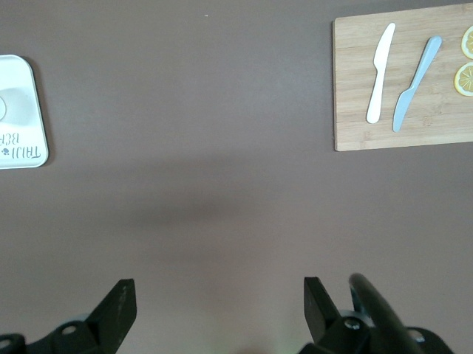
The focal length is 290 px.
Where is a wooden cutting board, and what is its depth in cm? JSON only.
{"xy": [439, 116], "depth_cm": 52.7}
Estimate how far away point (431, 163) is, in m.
0.555
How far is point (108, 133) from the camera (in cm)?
57.6
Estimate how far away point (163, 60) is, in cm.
54.2
